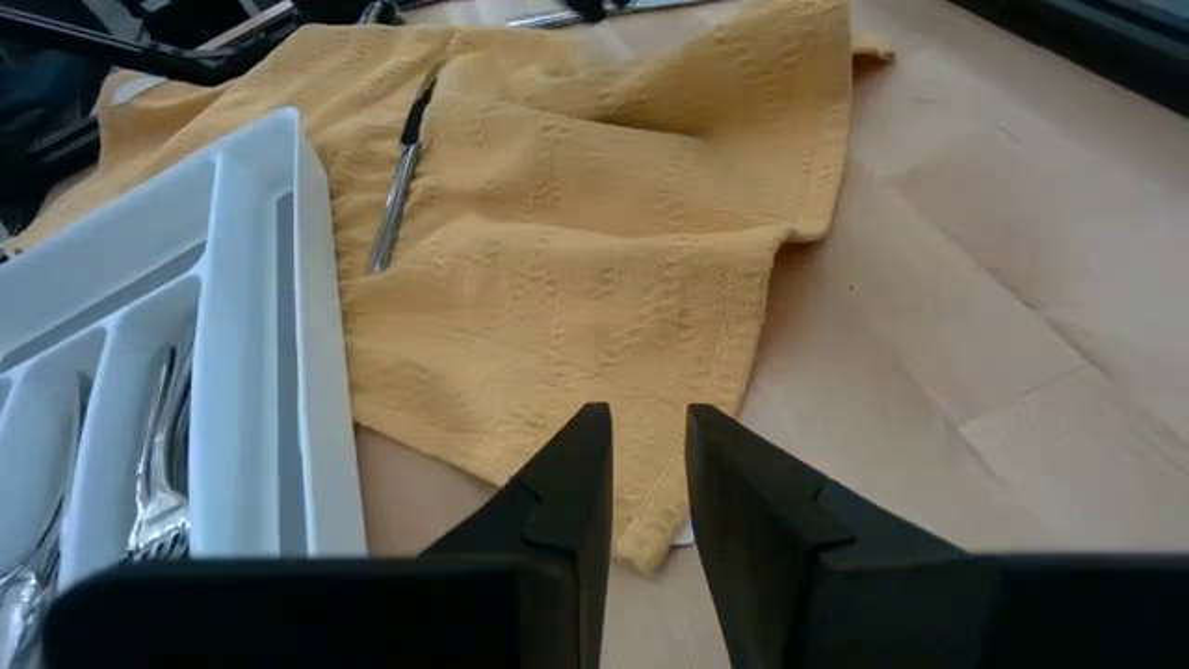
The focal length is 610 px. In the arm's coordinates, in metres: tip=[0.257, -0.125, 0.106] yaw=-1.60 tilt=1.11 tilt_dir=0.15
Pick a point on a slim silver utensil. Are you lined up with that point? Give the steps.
Slim silver utensil: at (30, 578)
Going straight down, the gripper lands at: (739, 612)
Error right in the image ≈ -0.291 m
Error up in the image ≈ 0.030 m
Image right, in the arm's axes = (cos(yaw), sin(yaw)) = (cos(-1.60), sin(-1.60)) = (-0.029, -1.000)
Image up, in the arm's axes = (-sin(yaw), cos(yaw)) = (1.000, -0.029)
Move = error right × image right + error up × image up = -0.291 × (-0.029, -1.000) + 0.030 × (1.000, -0.029) = (0.038, 0.290) m
Target = tip + move = (0.257, -0.125) + (0.038, 0.290) = (0.295, 0.165) m
Distance to move = √(0.038² + 0.290²) = 0.292 m
Lined up (within 0.02 m)? 0.292 ≥ 0.02, so no
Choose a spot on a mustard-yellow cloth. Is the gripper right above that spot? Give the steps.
Mustard-yellow cloth: at (621, 183)
Going straight down, the gripper lands at: (739, 612)
Error right in the image ≈ -0.025 m
Error up in the image ≈ 0.196 m
Image right, in the arm's axes = (cos(yaw), sin(yaw)) = (cos(-1.60), sin(-1.60)) = (-0.029, -1.000)
Image up, in the arm's axes = (-sin(yaw), cos(yaw)) = (1.000, -0.029)
Move = error right × image right + error up × image up = -0.025 × (-0.029, -1.000) + 0.196 × (1.000, -0.029) = (0.197, 0.019) m
Target = tip + move = (0.257, -0.125) + (0.197, 0.019) = (0.454, -0.106) m
Distance to move = √(0.197² + 0.019²) = 0.198 m
Lined up (within 0.02 m)? 0.198 ≥ 0.02, so no
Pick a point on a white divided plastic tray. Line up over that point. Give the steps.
White divided plastic tray: at (274, 446)
Going straight down, the gripper lands at: (739, 612)
Error right in the image ≈ -0.206 m
Error up in the image ≈ 0.089 m
Image right, in the arm's axes = (cos(yaw), sin(yaw)) = (cos(-1.60), sin(-1.60)) = (-0.029, -1.000)
Image up, in the arm's axes = (-sin(yaw), cos(yaw)) = (1.000, -0.029)
Move = error right × image right + error up × image up = -0.206 × (-0.029, -1.000) + 0.089 × (1.000, -0.029) = (0.095, 0.203) m
Target = tip + move = (0.257, -0.125) + (0.095, 0.203) = (0.352, 0.078) m
Distance to move = √(0.095² + 0.203²) = 0.224 m
Already lined up (within 0.02 m)? 0.224 ≥ 0.02, so no
